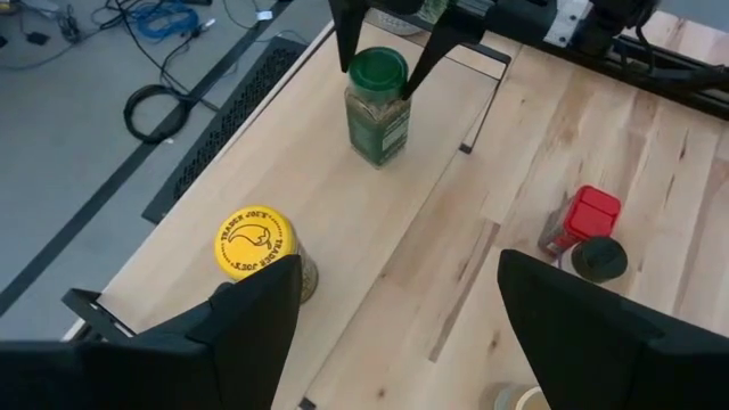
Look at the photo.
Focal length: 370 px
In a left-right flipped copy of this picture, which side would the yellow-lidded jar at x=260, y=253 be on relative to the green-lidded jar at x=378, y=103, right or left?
right
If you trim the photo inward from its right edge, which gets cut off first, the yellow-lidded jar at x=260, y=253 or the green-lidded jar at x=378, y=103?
the green-lidded jar
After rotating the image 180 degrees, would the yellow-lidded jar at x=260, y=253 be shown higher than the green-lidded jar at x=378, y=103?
yes
